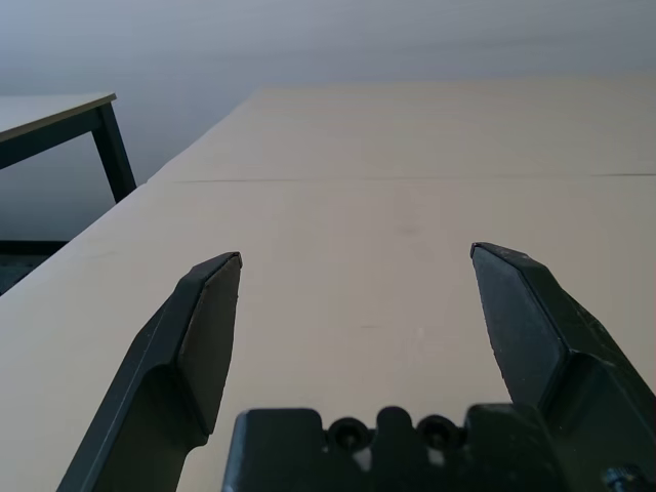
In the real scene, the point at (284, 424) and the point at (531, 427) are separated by 1.5 inches, point to point.
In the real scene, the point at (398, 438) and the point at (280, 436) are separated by 0.7 inches, point to point.
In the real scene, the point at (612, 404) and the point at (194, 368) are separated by 3.0 inches, point to point.
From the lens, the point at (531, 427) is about 2.4 inches away.
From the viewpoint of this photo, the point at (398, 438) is 2.4 inches away.
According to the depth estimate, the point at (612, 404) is 2.6 inches from the camera.
